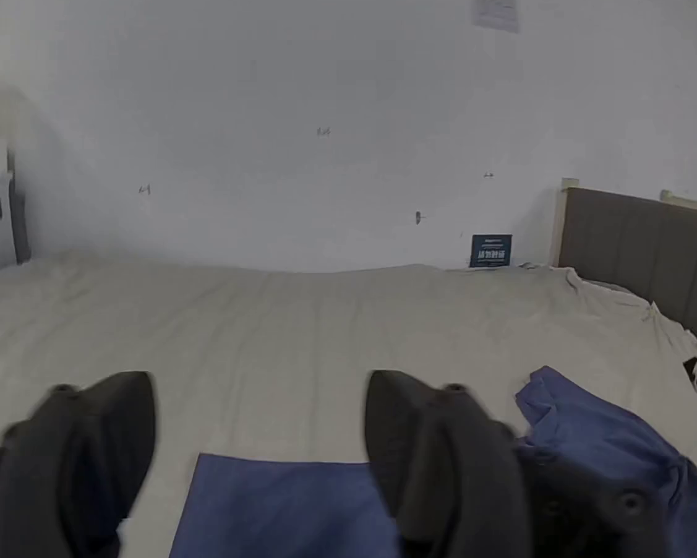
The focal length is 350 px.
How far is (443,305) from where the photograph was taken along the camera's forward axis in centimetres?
90.0

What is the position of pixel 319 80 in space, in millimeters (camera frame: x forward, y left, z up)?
(1021, 70, 642)

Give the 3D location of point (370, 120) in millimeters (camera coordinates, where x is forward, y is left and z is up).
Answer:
(1083, -91, 515)

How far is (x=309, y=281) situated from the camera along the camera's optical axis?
1025 millimetres

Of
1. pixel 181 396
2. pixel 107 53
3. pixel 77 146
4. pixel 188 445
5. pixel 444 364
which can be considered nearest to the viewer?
pixel 188 445

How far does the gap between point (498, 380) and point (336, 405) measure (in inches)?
11.50

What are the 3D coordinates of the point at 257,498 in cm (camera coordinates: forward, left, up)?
(33.7, 8.3, -24.7)

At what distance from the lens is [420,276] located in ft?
3.665

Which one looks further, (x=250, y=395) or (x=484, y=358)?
(x=484, y=358)

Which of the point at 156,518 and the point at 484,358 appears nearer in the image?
the point at 156,518

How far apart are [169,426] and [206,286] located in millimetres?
551

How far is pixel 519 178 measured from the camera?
1205 millimetres

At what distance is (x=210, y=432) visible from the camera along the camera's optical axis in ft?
1.372

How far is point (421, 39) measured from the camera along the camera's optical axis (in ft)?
3.318

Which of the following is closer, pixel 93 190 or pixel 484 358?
pixel 484 358

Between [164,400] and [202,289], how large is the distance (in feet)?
1.556

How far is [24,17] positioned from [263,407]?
5.825 feet

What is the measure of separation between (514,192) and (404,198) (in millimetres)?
440

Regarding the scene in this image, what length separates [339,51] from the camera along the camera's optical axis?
99.6 cm

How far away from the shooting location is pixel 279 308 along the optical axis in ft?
2.703

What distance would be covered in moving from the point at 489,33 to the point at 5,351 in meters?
1.675

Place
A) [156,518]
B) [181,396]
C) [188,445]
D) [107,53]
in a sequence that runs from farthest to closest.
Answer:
[107,53] → [181,396] → [188,445] → [156,518]

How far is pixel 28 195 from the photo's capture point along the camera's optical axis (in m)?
0.993
